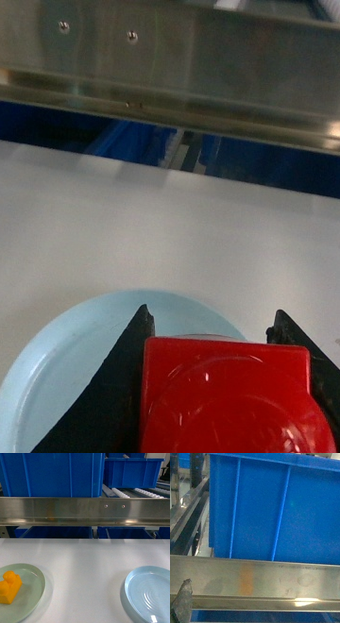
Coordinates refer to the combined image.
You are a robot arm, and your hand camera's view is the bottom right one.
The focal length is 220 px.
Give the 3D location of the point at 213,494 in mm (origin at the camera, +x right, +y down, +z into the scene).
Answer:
(-57, -60, 314)

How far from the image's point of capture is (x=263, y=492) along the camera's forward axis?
0.308 meters

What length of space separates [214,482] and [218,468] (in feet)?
0.065

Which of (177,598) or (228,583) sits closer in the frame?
(177,598)

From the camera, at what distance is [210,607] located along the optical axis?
14.30 inches

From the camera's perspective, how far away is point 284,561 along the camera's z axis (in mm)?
352

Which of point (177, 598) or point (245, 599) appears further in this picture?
point (245, 599)

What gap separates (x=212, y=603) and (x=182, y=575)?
2.84 inches

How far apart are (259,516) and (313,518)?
7.9 centimetres

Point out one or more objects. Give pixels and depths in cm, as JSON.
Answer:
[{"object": "large blue bin", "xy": [310, 518], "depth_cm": 32.9}]

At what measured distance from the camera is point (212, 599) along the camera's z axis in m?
0.366

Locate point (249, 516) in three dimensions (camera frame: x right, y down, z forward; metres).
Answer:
(-0.009, -0.030, 0.320)

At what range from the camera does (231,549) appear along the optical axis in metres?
0.332

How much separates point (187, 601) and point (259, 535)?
0.234 m

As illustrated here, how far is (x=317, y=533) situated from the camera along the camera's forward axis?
0.339 m

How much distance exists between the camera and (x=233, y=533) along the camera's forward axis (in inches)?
12.76

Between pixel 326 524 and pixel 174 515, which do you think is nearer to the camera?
pixel 326 524

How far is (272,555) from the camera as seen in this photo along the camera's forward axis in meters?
0.339
